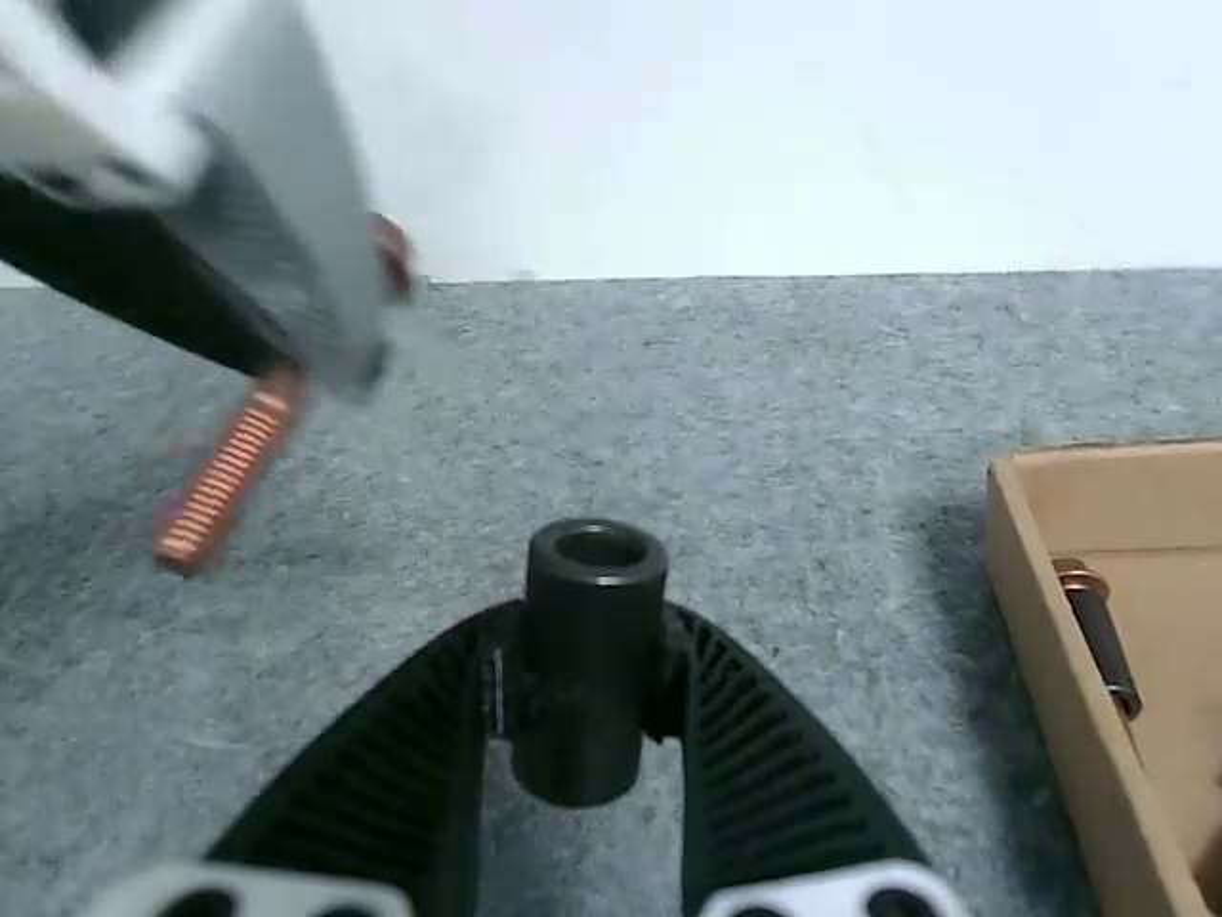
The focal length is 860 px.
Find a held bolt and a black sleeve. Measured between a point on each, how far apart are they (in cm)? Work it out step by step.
Held bolt: pixel (220, 480), depth: about 12.9 cm
Black sleeve: pixel (596, 652), depth: about 11.2 cm
Offset in the image plane: about 6.1 cm
Depth offset = 12.9 - 11.2 = 1.7 cm
Total distance = sqrt(offset in the image plane^2 + depth offset^2) = sqrt(6.1^2 + 1.7^2) = 6.3 cm
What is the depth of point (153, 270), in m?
0.133
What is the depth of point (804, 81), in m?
0.379
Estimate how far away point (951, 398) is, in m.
0.338
